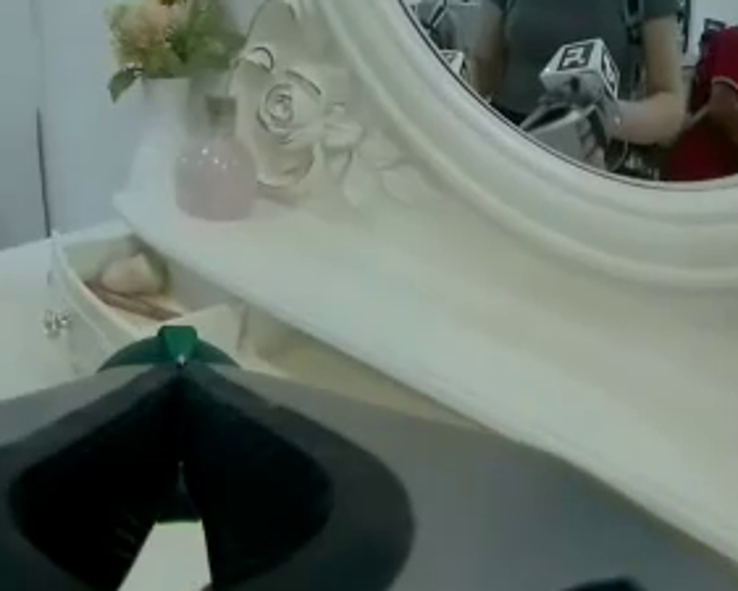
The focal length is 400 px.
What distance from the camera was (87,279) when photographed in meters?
0.296

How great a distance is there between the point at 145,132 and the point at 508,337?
1.304ft

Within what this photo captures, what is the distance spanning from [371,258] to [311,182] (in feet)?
0.286

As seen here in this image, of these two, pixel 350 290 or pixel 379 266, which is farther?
pixel 379 266

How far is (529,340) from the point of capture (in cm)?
28.1

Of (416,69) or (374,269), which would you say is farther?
(374,269)

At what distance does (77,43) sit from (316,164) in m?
0.596

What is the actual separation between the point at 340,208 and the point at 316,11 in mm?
166

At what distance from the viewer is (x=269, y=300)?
253 mm

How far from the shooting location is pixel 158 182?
1.244 ft

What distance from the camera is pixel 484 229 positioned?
0.981 feet

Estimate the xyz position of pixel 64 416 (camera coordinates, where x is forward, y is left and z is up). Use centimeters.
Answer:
(6.8, 5.9, -3.0)

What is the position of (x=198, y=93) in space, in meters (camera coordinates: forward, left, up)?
(0.380, 0.180, 0.226)

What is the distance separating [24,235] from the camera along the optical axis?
76.9 centimetres

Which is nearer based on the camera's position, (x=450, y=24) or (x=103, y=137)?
(x=450, y=24)

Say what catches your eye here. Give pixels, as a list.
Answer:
- drawer (93,284)

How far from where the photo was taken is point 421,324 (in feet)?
0.886

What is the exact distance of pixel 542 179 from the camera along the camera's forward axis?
25.8 cm
